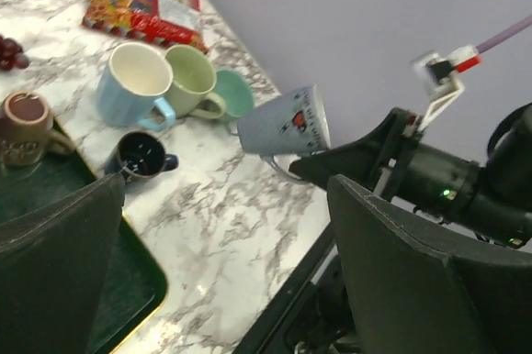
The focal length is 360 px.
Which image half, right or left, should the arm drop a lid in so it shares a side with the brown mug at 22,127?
left
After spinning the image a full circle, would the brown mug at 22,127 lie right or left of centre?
left
